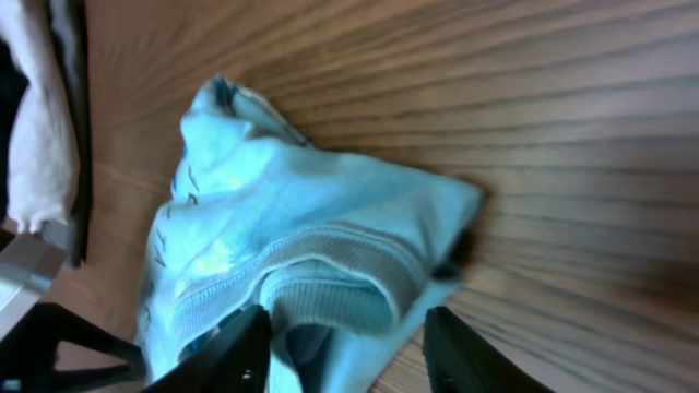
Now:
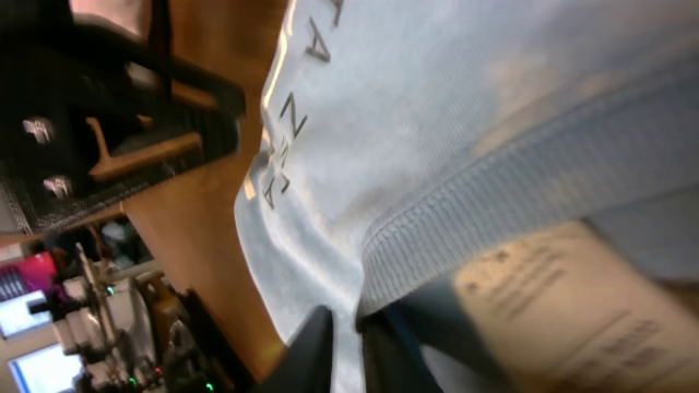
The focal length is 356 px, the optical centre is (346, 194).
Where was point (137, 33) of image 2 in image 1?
[61, 207]
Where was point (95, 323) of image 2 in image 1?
out of view
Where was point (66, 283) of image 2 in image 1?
out of view
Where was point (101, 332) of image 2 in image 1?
out of view
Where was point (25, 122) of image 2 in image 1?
out of view
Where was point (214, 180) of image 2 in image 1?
[116, 320]
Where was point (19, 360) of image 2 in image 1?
out of view
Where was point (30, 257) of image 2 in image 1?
out of view
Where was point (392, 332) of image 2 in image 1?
on the gripper
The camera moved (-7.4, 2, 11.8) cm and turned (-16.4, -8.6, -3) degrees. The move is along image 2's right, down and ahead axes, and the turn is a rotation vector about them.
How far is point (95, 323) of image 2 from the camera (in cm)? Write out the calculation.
Match in image 1: out of view, so can't triangulate
Depth by eye ≈ 228.0 cm
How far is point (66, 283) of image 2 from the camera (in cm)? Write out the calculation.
Match in image 1: out of view, so can't triangulate
Depth by eye ≈ 246.0 cm
